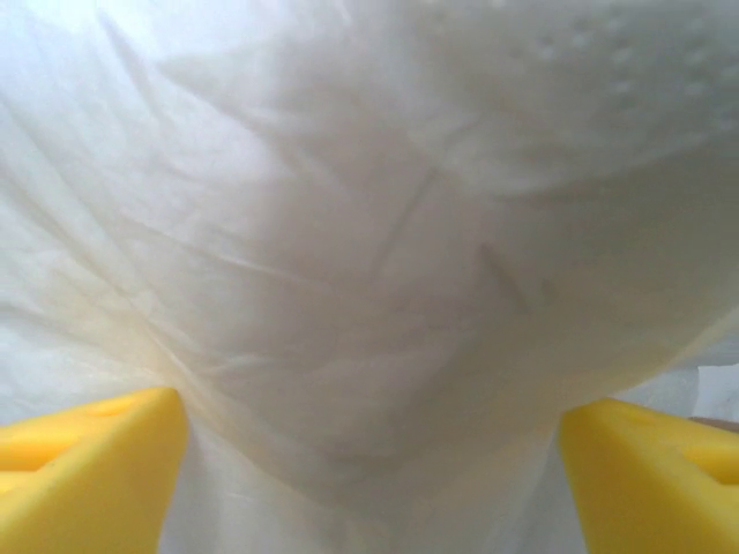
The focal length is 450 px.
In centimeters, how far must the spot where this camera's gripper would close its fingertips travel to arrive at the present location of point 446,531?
4.1

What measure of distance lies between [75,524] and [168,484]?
0.028m

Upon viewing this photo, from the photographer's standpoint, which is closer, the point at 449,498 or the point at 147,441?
the point at 147,441

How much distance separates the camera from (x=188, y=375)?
90mm

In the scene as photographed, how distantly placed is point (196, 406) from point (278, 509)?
35 millimetres

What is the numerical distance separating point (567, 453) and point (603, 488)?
0.013 m

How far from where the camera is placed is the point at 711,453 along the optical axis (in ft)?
0.227

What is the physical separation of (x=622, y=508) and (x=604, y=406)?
0.67 inches

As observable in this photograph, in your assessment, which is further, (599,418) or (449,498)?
(449,498)

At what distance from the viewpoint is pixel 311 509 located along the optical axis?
0.109 metres

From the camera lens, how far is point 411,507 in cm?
10.6

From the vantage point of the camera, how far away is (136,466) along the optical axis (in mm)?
77

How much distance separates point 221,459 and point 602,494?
7.9 centimetres

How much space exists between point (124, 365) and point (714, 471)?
0.354ft

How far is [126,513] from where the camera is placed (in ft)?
0.244

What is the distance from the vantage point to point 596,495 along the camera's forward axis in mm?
80

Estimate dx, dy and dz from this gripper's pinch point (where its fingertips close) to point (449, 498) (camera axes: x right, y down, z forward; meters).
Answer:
(0.018, 0.023, 0.011)

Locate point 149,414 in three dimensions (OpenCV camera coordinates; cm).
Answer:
(-4.0, 2.5, 8.1)

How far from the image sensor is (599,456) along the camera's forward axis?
0.261 feet

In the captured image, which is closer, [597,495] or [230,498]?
[597,495]

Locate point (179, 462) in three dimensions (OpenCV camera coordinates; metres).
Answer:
(-0.040, 0.039, 0.095)

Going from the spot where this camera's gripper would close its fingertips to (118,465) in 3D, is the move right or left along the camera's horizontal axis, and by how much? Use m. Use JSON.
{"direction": "left", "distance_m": 0.041}

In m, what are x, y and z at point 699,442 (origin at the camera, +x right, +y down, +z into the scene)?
(0.052, 0.026, 0.070)

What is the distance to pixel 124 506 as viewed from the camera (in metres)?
0.074
